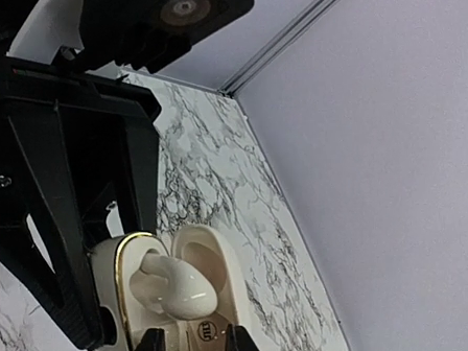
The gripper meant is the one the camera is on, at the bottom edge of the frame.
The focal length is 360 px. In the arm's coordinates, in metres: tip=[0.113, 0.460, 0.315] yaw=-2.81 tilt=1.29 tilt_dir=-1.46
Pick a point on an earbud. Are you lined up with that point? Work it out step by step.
Earbud: at (188, 298)
Where the gripper would land, going straight down: (174, 350)
Error right in the image ≈ -0.009 m, after correcting for the viewing angle (in raw pixels, the point is right of the landing spot)
Error up in the image ≈ 0.010 m
Image right, in the arm's axes = (cos(yaw), sin(yaw)) = (cos(-2.81), sin(-2.81)) = (-0.946, -0.326)
Image up, in the arm's axes = (-sin(yaw), cos(yaw)) = (0.326, -0.946)
Move = error right × image right + error up × image up = -0.009 × (-0.946, -0.326) + 0.010 × (0.326, -0.946) = (0.012, -0.007) m
Goal = tip + move = (0.113, 0.460) + (0.012, -0.007) = (0.125, 0.453) m
Length of the move = √(0.012² + (-0.007)²) = 0.014 m
Lined up (within 0.02 m)? 0.014 < 0.02, so yes
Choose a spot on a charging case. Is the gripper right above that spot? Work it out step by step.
Charging case: at (195, 341)
Where the gripper would land, going straight down: (174, 350)
Error right in the image ≈ 0.009 m
Error up in the image ≈ 0.004 m
Image right, in the arm's axes = (cos(yaw), sin(yaw)) = (cos(-2.81), sin(-2.81)) = (-0.946, -0.326)
Image up, in the arm's axes = (-sin(yaw), cos(yaw)) = (0.326, -0.946)
Move = error right × image right + error up × image up = 0.009 × (-0.946, -0.326) + 0.004 × (0.326, -0.946) = (-0.007, -0.007) m
Goal = tip + move = (0.113, 0.460) + (-0.007, -0.007) = (0.106, 0.453) m
Length of the move = √((-0.007)² + (-0.007)²) = 0.010 m
Lined up (within 0.02 m)? 0.010 < 0.02, so yes
